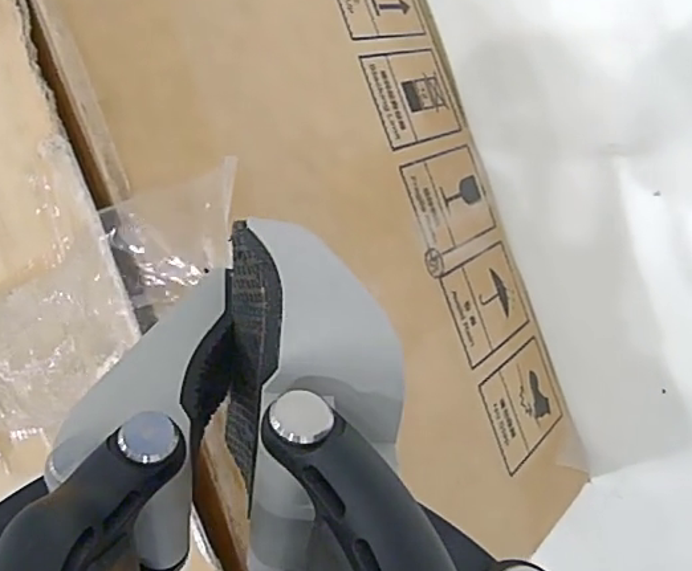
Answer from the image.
Between pixel column 279, row 470 and pixel column 586, row 74, which is nearer the lens? Use a full sentence.
Answer:
Between pixel column 586, row 74 and pixel column 279, row 470, the lens is nearest to pixel column 279, row 470.
So which is further, pixel column 625, row 167 or pixel column 102, row 16? Use a full sentence.
Answer:
Comparing how far pixel column 625, row 167 and pixel column 102, row 16 are from the camera, the farther is pixel column 625, row 167.
i need the depth for pixel column 137, row 62
Give it in millimeters. No need to be exact. Use a full sentence.
Answer:
The distance from the camera to pixel column 137, row 62 is 152 millimetres.
Give me the range from the camera to pixel column 683, row 351. Give it in millimeters. No need to be exact. Use a full sentence.
Answer:
The depth of pixel column 683, row 351 is 230 millimetres.
